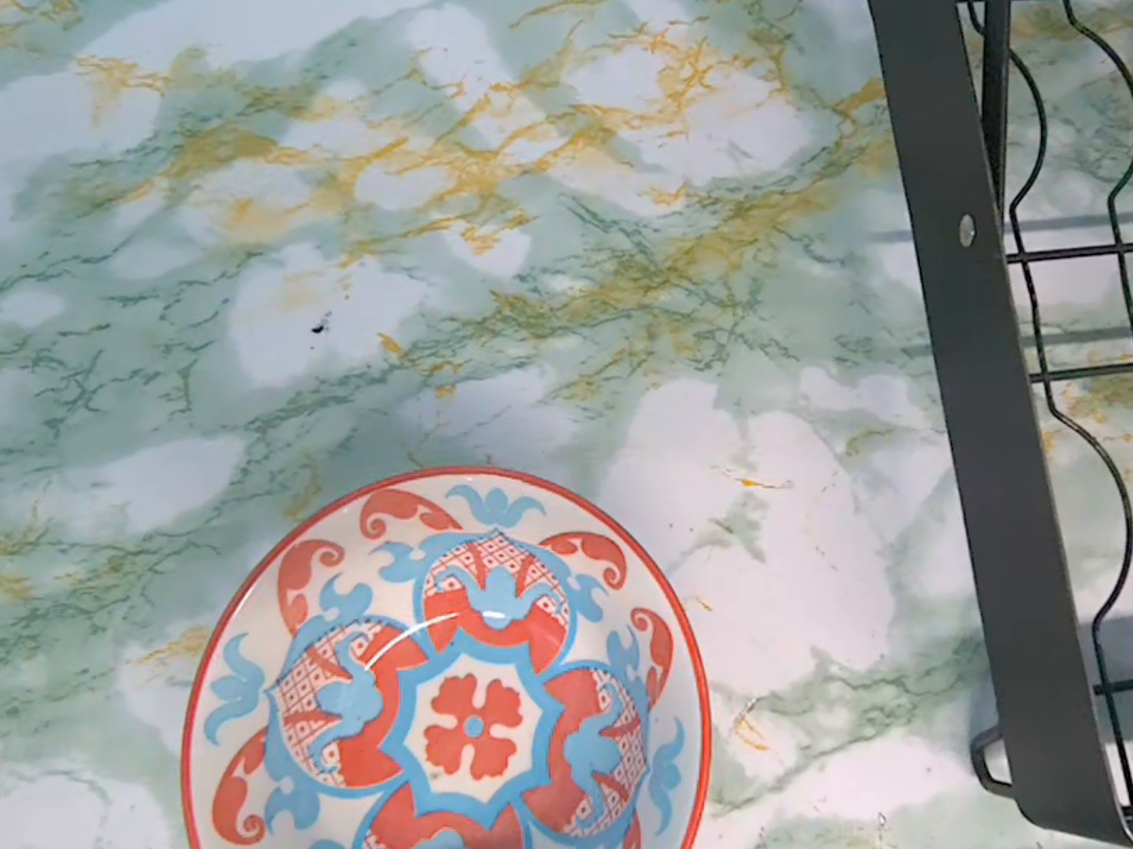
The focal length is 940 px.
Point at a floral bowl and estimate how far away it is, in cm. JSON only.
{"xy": [450, 756], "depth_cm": 26.7}
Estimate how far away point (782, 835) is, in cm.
28.2
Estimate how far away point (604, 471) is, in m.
0.298
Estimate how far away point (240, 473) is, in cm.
28.5
